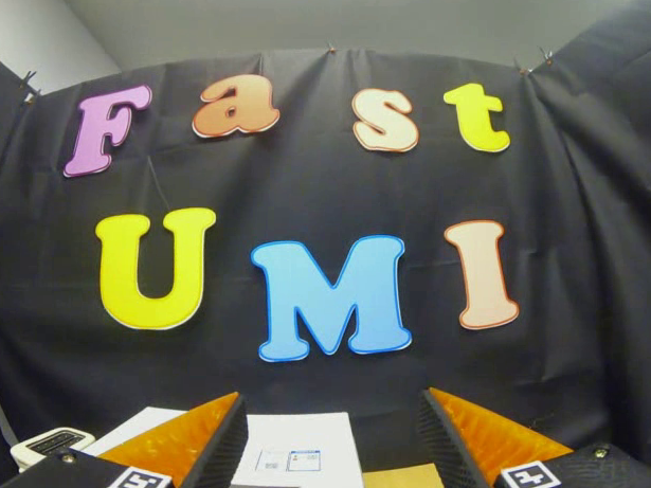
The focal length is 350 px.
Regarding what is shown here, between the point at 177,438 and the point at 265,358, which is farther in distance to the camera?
the point at 265,358

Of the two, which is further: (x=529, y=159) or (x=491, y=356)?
(x=529, y=159)

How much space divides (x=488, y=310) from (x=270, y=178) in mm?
629

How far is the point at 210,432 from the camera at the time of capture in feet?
0.346

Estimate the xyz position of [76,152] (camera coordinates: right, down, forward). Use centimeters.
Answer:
(-70.3, -30.0, 73.7)

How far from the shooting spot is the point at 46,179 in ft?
2.344

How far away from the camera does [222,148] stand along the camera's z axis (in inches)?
30.46

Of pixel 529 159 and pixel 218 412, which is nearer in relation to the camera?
pixel 218 412

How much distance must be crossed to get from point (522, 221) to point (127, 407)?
1.136m

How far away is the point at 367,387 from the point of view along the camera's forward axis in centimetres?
69.0

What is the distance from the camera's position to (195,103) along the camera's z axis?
2.621ft

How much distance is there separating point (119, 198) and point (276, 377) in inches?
24.40

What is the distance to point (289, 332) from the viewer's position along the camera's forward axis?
2.330 feet

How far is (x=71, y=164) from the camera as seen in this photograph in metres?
0.730

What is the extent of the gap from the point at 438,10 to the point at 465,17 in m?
0.185

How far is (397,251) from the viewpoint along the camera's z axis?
2.499ft

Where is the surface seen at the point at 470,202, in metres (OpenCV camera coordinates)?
(0.367, -0.121, 0.801)
